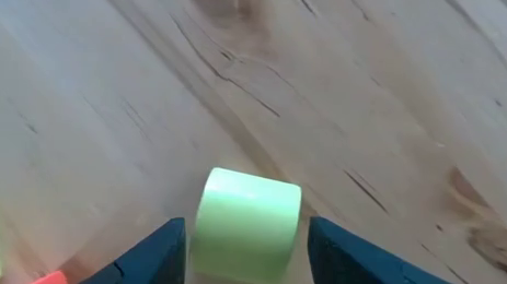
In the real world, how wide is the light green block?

2.9 centimetres

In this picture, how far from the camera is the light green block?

10.5 centimetres

